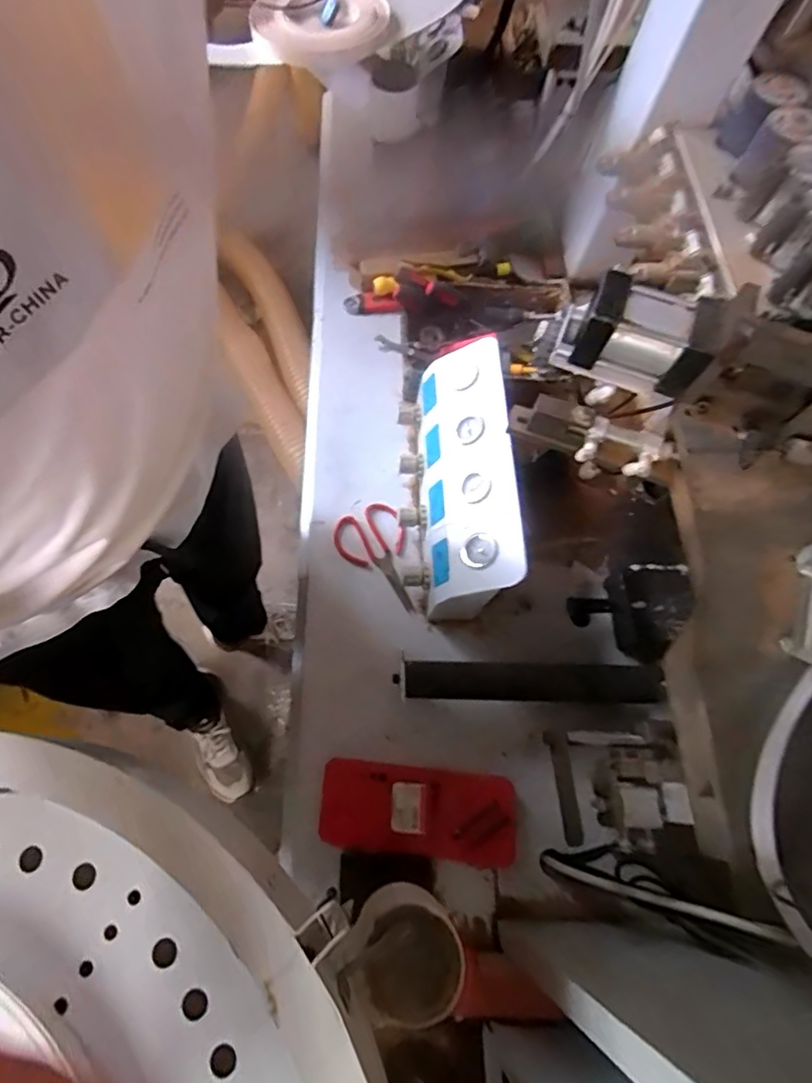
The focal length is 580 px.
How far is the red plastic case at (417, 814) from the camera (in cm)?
71.7
